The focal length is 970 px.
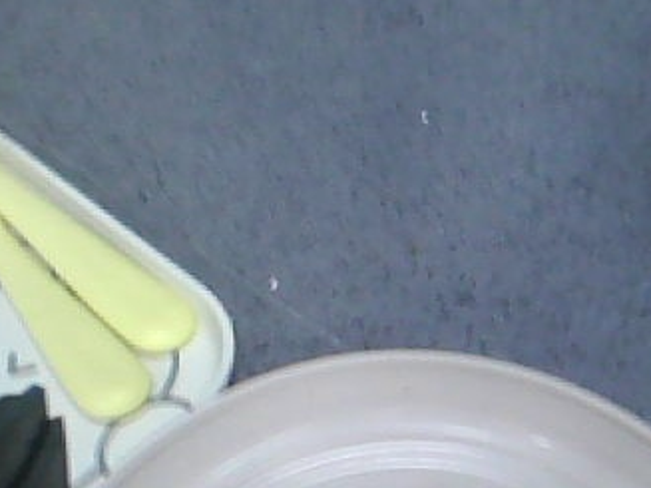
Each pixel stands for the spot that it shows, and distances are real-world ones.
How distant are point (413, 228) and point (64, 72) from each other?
16.7cm

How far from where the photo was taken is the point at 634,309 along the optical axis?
32.2 centimetres

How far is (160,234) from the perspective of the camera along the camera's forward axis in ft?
1.14

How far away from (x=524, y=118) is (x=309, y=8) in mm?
120

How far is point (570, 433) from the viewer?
264 millimetres

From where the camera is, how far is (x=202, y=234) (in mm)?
348

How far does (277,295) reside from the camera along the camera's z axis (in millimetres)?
329

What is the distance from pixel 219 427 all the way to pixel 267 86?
7.33 inches

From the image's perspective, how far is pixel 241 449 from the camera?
10.49 inches

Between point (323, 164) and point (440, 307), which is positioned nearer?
point (440, 307)

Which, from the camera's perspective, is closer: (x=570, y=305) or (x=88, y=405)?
(x=88, y=405)

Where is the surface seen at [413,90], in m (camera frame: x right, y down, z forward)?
(0.037, -0.065, 0.408)

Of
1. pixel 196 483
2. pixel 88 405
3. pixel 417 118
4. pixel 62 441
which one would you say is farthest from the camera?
pixel 417 118

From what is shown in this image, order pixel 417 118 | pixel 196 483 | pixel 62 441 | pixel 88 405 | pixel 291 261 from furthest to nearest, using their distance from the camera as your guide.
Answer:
pixel 417 118
pixel 291 261
pixel 88 405
pixel 196 483
pixel 62 441

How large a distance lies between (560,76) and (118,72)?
188mm

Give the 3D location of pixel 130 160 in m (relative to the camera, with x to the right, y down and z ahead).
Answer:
(-0.074, -0.032, 0.376)

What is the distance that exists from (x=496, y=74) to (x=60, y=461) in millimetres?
340

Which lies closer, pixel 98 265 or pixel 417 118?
pixel 98 265

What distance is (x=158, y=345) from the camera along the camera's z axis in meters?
0.30

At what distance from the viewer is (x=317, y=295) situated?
329mm

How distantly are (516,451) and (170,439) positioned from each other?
0.309ft

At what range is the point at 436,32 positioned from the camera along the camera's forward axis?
17.28 inches

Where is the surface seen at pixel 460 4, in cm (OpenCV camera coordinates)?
(6.4, -11.3, 45.5)
